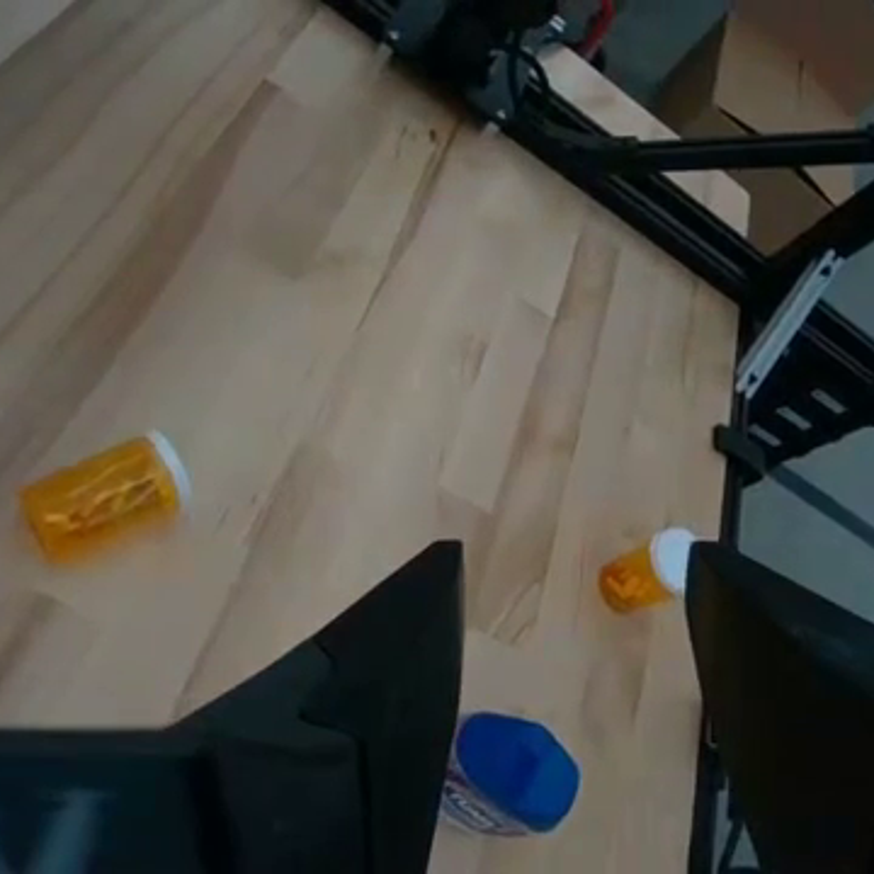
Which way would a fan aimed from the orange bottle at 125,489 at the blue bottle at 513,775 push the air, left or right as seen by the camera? right
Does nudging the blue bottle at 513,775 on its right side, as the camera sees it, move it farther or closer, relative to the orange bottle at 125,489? closer
